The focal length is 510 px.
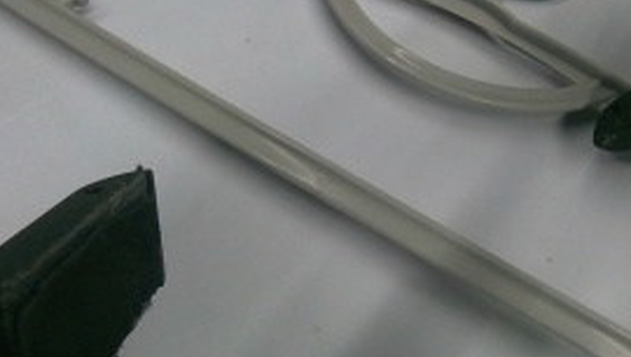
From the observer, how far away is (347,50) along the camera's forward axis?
0.620ft

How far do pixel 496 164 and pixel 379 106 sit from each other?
45mm

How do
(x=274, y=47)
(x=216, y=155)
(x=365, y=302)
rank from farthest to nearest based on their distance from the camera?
(x=274, y=47) → (x=216, y=155) → (x=365, y=302)

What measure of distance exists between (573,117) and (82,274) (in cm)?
16.9

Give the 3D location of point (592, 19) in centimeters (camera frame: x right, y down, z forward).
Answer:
(11.8, -6.8, 20.3)

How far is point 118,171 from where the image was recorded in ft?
0.530

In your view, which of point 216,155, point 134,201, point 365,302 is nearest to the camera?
point 134,201

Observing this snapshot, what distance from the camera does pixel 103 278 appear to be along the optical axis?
76mm

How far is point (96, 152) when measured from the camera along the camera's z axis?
16.4 cm

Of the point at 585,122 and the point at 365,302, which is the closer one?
the point at 365,302

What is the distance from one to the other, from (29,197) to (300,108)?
0.283 ft

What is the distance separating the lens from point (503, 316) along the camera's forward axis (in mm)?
144

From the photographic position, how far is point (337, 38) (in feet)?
0.627

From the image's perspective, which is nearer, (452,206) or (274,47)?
(452,206)

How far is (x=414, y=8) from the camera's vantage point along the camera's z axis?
0.661ft

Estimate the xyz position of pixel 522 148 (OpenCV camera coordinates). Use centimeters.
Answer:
(7.2, -1.1, 17.1)

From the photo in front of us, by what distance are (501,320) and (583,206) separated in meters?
0.051

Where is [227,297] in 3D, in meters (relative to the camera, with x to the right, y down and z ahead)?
(-0.024, 0.033, 0.144)

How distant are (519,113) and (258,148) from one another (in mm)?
95

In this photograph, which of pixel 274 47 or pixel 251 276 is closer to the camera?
pixel 251 276

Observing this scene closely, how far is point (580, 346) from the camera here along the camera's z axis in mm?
140

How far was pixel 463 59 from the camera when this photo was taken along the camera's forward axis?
7.45 inches

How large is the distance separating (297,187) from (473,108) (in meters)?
0.071
